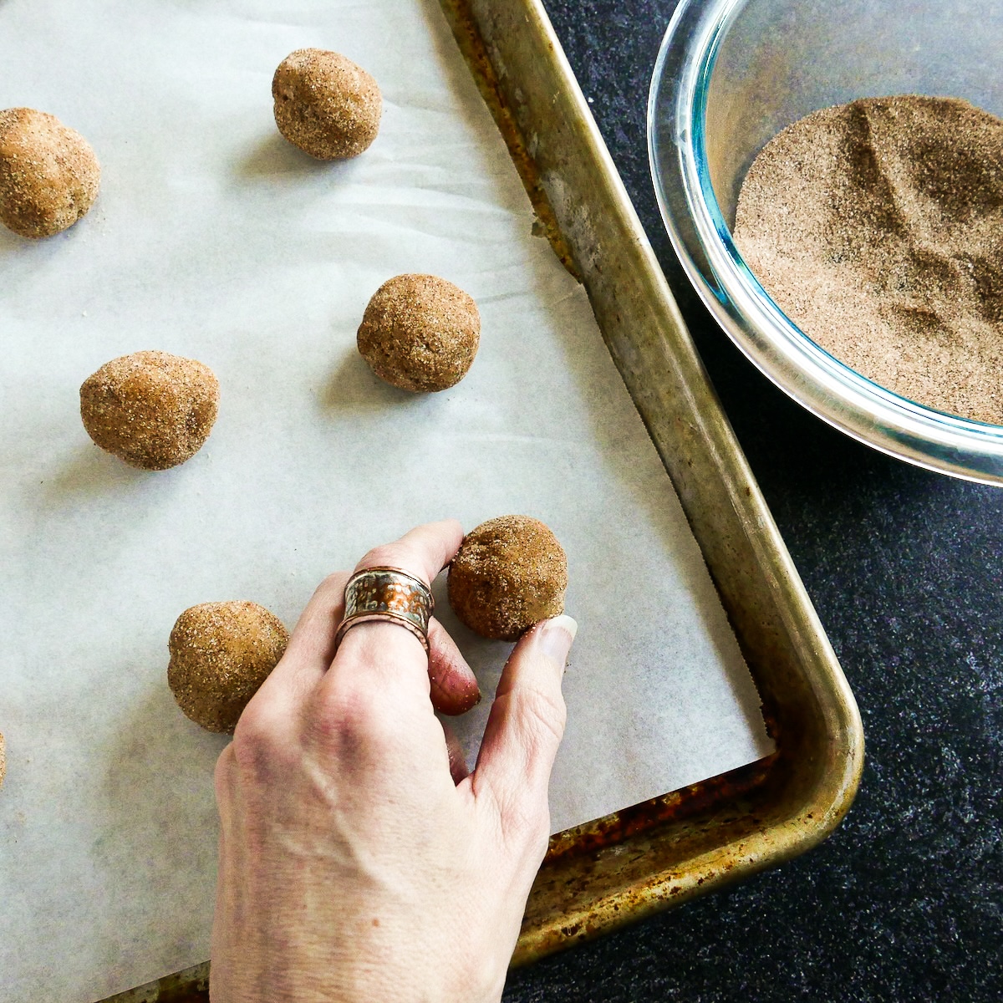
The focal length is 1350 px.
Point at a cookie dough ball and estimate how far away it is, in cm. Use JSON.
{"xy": [150, 408], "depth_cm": 35.2}
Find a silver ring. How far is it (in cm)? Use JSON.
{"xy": [387, 602], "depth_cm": 31.3}
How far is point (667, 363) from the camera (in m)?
0.368
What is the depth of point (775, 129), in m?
0.392
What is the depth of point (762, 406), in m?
0.393
